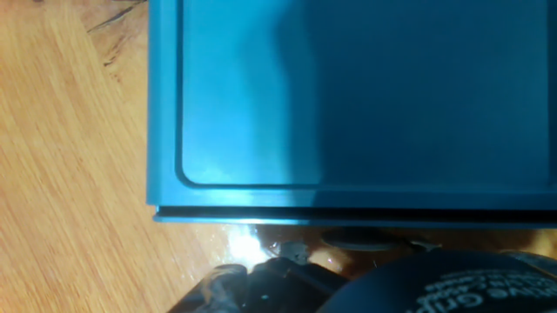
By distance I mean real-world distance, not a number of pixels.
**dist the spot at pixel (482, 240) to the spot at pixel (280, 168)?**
5.9 in.

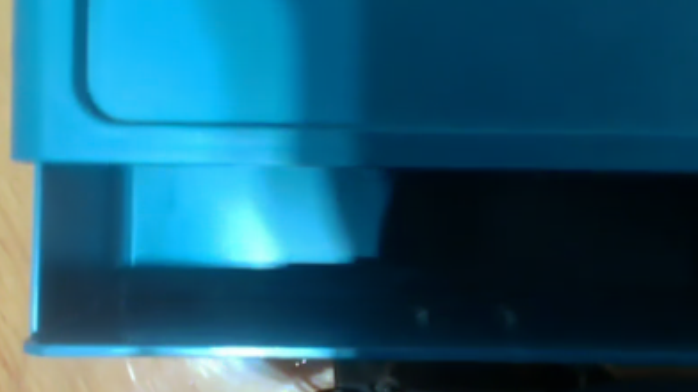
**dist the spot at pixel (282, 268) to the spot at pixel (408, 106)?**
3.4 in.

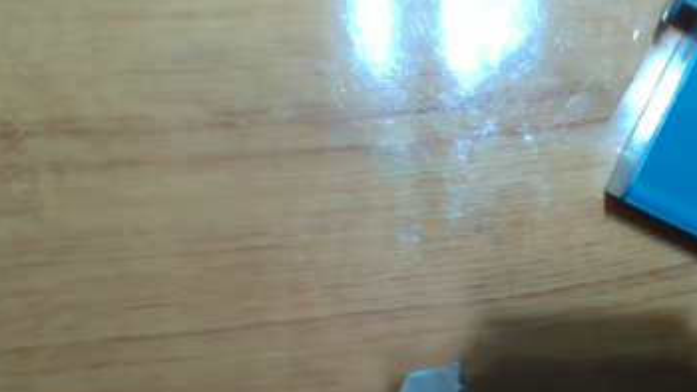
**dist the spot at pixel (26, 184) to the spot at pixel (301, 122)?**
5.2 in.

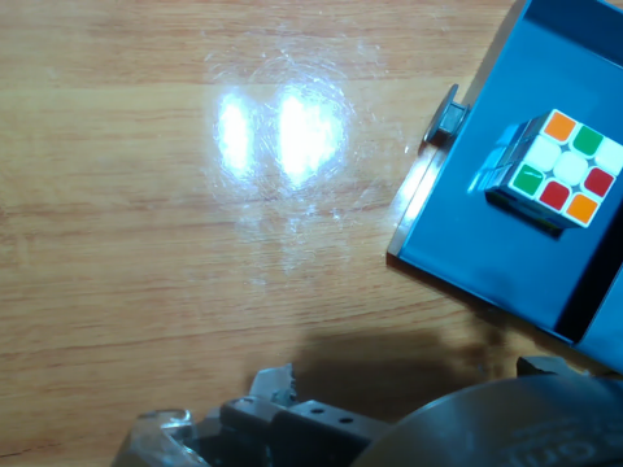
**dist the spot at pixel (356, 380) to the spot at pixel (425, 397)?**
2.0 in.

